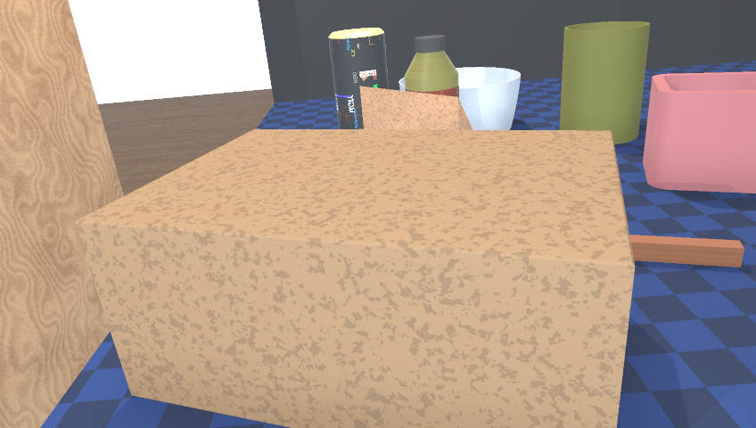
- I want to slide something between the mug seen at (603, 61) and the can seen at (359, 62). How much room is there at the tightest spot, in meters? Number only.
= 0.200
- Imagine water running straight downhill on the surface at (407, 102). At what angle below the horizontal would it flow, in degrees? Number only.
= 90
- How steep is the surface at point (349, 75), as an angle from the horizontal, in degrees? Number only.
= 90
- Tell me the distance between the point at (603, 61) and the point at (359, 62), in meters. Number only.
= 0.259
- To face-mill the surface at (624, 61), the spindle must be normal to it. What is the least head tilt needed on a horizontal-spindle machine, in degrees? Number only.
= 0
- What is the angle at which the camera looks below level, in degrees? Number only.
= 23
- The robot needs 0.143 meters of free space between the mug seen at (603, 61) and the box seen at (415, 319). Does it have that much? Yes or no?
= Yes
